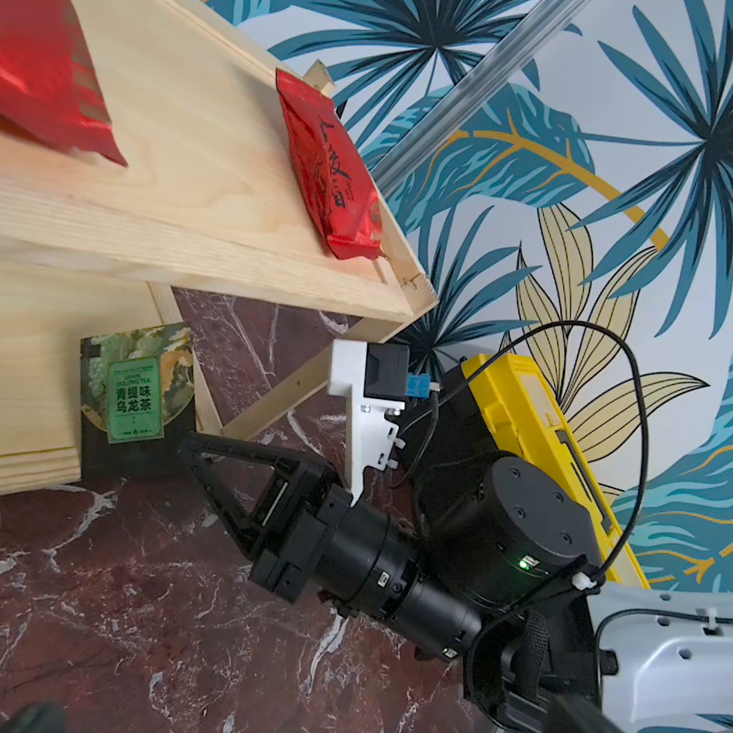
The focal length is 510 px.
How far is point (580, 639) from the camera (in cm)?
29.3
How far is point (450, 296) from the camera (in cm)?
80.8
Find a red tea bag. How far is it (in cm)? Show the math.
Location: (337, 188)
Edges: (296, 177), (357, 151)
Size in pixels = √((357 − 296)² + (177 − 151)²) = 66 px
Actual size ≈ 3.8 cm
Distance = focal length × actual size / size in pixels = 510 × 3.8 / 66 = 29.4 cm
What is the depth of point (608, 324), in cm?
68.2
